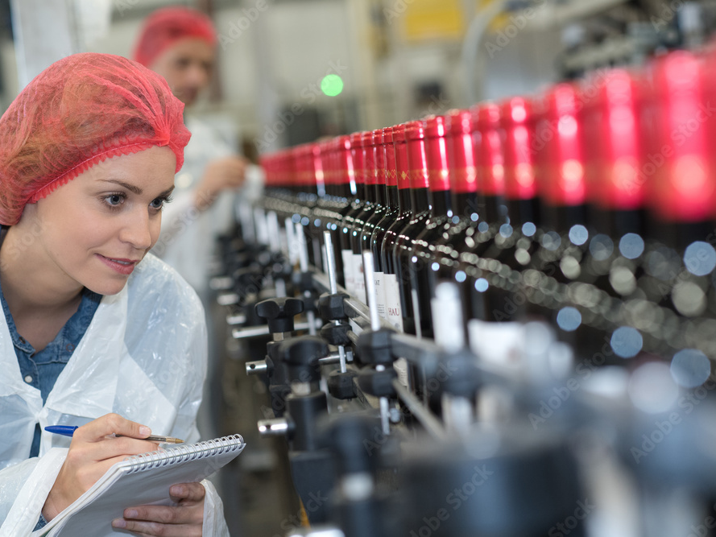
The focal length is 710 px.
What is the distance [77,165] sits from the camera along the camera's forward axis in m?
1.12

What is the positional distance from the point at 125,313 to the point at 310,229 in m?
0.41

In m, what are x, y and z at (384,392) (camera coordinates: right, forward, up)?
(0.03, 0.69, -0.12)

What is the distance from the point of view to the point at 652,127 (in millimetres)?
516

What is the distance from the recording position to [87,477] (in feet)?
3.20

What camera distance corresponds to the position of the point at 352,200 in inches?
51.3

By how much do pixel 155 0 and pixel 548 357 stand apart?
4.29 meters

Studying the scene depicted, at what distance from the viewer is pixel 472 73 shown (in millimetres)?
3106

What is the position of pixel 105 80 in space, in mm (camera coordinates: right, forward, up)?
(-399, 1111, 296)

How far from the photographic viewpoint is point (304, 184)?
5.97 ft

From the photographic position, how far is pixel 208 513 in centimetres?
116

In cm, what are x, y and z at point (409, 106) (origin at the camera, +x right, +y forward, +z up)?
(34, 474, 108)

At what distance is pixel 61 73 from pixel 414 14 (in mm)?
3826

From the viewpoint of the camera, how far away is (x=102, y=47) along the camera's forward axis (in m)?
2.45

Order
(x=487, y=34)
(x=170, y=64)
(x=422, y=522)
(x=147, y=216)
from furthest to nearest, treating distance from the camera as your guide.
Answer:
(x=487, y=34) → (x=170, y=64) → (x=147, y=216) → (x=422, y=522)

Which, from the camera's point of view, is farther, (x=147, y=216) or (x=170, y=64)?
(x=170, y=64)

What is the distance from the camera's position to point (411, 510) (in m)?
0.60

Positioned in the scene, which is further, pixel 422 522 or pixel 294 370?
pixel 294 370

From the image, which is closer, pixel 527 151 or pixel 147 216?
pixel 527 151

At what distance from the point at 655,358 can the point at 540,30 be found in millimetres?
3207

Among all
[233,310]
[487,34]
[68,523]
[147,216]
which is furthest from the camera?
[487,34]

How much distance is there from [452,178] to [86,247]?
618 mm

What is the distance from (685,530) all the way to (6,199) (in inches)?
42.7
